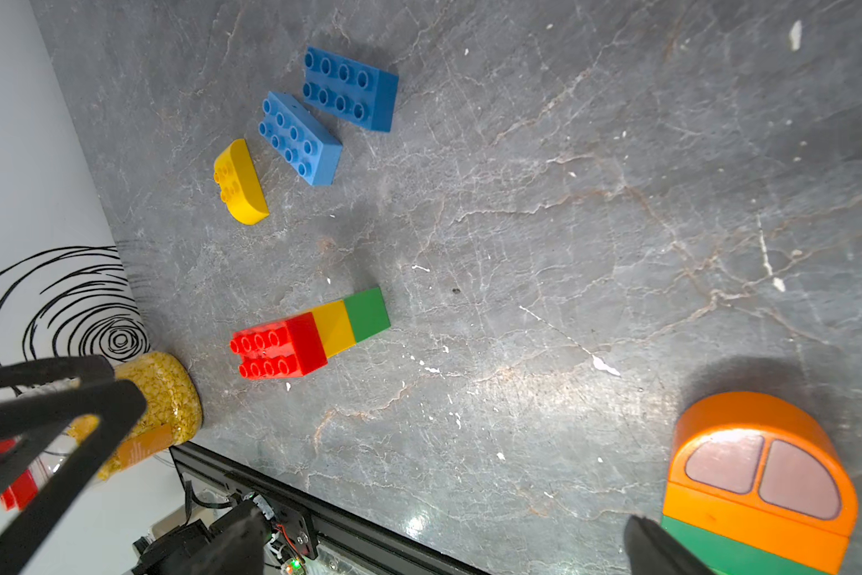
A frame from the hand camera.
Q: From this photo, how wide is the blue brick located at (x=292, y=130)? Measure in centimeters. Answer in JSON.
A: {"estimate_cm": 3.5}
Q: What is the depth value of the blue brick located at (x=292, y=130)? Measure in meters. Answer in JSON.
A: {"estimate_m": 0.267}
